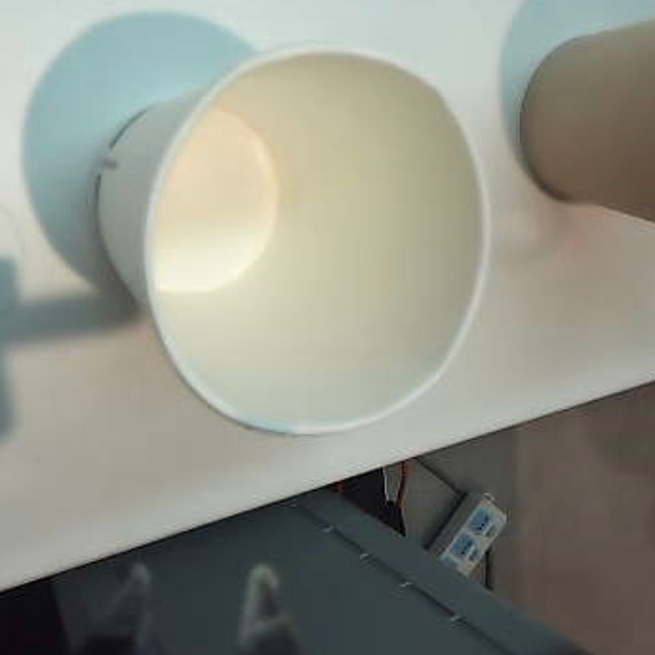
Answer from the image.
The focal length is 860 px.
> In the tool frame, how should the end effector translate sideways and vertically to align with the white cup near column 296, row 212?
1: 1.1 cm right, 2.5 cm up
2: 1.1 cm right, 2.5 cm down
2
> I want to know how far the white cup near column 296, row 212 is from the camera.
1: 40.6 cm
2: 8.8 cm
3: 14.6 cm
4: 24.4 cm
4
